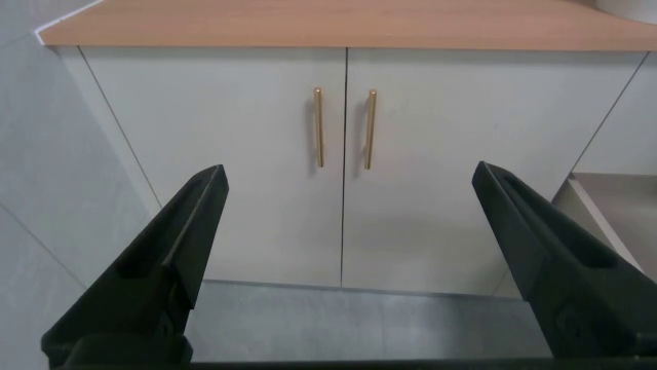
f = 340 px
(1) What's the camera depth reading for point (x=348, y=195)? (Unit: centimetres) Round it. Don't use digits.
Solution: Sixty-nine centimetres.
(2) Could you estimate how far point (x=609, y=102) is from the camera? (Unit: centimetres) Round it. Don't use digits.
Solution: Fifty-two centimetres.
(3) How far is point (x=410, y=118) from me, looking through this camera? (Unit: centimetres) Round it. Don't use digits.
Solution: Fifty-five centimetres.
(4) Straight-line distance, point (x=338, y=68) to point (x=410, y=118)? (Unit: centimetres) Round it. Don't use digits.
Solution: Fifteen centimetres.
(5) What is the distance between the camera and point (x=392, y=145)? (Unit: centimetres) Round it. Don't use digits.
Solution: Fifty-nine centimetres.
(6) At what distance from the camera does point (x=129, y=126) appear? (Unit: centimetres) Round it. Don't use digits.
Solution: Fifty-nine centimetres.
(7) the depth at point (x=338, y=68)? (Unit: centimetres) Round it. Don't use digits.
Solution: Fifty centimetres.
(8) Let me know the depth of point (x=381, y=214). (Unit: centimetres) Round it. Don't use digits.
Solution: Seventy-three centimetres.
